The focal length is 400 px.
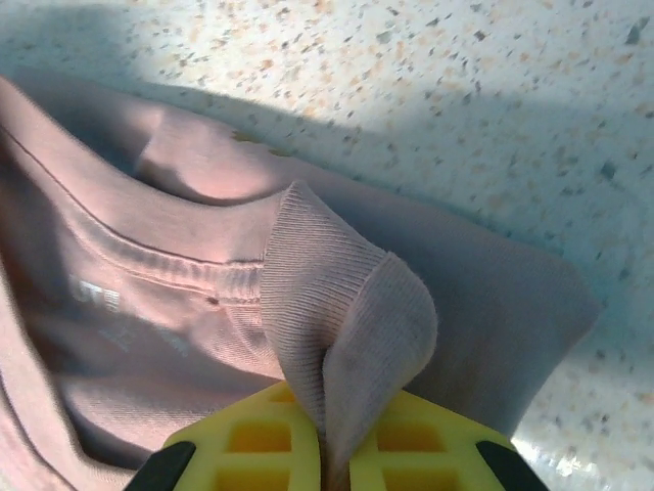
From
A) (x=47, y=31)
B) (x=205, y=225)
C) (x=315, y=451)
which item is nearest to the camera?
(x=315, y=451)

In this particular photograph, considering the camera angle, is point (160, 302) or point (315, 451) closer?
point (315, 451)

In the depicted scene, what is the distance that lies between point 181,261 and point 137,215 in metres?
0.02

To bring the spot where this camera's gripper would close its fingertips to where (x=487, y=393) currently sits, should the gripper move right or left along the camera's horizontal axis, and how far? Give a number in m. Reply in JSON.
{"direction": "right", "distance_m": 0.038}

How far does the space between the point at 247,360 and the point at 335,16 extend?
0.11 meters

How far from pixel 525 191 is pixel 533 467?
0.08 m

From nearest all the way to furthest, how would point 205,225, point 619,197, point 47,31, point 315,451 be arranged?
point 315,451, point 619,197, point 205,225, point 47,31

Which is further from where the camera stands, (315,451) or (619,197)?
(619,197)

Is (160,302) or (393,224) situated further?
(160,302)

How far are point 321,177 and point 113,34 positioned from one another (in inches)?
4.95

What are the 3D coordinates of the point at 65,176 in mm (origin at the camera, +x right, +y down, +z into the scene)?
(-94, -26, 141)

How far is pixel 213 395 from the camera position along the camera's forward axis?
0.12 metres

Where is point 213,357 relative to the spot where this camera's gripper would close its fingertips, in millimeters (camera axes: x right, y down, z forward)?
(-37, -1, 30)

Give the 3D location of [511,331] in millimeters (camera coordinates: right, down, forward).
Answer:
(44, 20, 96)

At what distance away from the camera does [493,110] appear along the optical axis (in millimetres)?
108

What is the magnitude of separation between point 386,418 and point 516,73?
0.09 metres

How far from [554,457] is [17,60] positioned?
0.29m

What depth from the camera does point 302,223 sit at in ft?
0.27

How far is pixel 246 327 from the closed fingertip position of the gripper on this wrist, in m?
0.04

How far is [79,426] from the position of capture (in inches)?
5.30

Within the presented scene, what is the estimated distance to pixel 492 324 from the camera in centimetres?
9.7

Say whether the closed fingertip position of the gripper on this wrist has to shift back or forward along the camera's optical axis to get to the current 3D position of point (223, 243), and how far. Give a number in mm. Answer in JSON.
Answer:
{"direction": "forward", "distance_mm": 23}

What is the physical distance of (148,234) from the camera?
12.8 centimetres

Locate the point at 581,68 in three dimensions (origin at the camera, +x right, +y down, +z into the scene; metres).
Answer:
(0.063, -0.045, 0.098)

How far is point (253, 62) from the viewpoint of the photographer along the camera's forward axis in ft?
0.46

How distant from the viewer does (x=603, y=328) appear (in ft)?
0.34

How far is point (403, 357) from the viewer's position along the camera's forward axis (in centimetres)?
6.6
